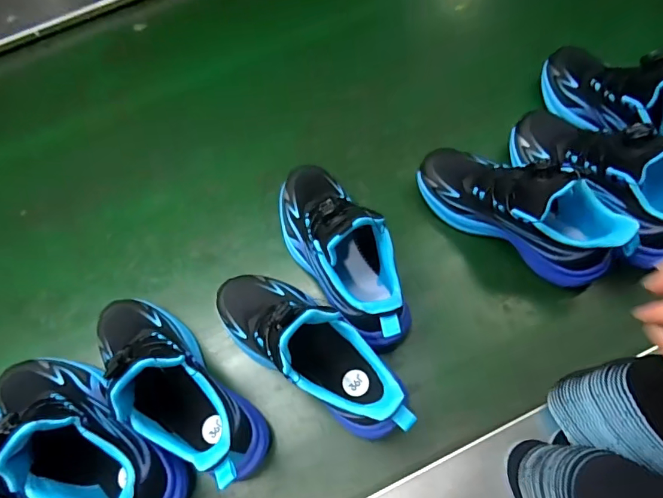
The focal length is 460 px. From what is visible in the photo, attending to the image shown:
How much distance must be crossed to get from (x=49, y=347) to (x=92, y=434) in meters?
0.198

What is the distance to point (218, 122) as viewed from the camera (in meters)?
0.649

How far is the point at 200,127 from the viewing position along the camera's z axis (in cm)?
64.6

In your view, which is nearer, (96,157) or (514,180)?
(514,180)

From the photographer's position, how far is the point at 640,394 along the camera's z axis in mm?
335

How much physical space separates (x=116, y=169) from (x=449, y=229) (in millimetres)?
448

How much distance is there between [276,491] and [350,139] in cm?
44.3

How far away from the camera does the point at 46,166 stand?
2.177ft

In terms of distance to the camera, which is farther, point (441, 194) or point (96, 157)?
point (96, 157)

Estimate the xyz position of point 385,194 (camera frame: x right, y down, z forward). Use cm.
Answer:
(7.1, -6.9, 60.1)

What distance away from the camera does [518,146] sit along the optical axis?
57.3 centimetres

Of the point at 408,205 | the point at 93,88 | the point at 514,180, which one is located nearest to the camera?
the point at 514,180

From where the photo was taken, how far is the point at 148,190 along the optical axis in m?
0.614

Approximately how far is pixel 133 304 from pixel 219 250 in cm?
12.0

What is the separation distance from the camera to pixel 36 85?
2.400 feet

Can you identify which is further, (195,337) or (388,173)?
(388,173)

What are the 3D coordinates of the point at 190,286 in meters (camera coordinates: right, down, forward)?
(-0.171, 0.047, 0.560)

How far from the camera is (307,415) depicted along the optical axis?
1.583 ft

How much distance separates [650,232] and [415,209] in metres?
0.257

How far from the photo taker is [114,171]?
25.07 inches

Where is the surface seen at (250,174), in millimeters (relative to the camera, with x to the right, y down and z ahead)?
(-105, -95, 612)

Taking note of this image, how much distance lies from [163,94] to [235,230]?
0.256m

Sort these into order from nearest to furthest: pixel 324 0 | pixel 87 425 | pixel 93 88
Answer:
pixel 87 425 → pixel 93 88 → pixel 324 0
